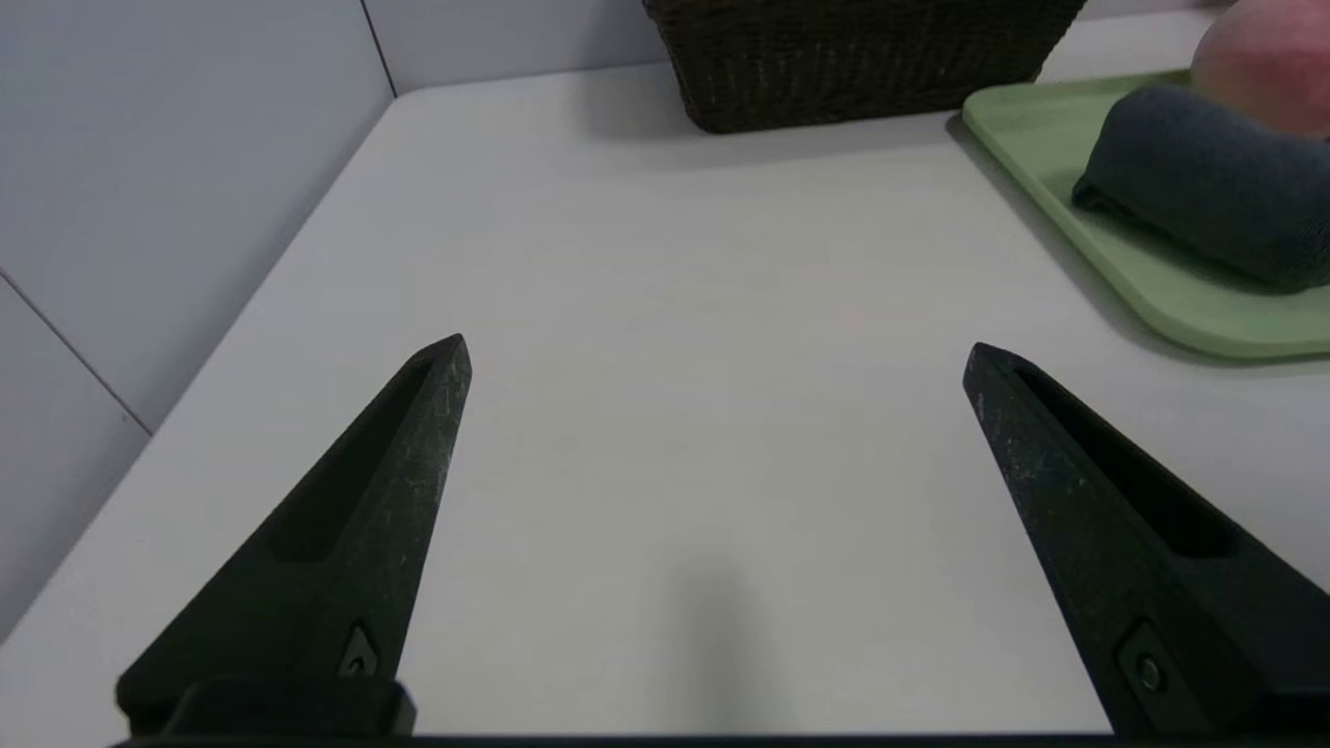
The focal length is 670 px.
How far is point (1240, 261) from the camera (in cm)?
28.3
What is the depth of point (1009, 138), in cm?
40.8
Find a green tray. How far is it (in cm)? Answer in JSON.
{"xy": [1226, 318], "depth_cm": 27.5}
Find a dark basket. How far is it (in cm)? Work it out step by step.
Pixel: (787, 63)
Edge pixels: (673, 66), (1040, 66)
Apparent size = 1040 - 673 = 367 px
Real size ≈ 23.8 cm
Distance from the camera = focal length * real size / apparent size = 670 * 23.8 / 367 = 43.4 cm
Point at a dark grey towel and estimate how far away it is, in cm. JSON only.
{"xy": [1221, 180], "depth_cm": 28.2}
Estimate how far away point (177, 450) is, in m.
0.281
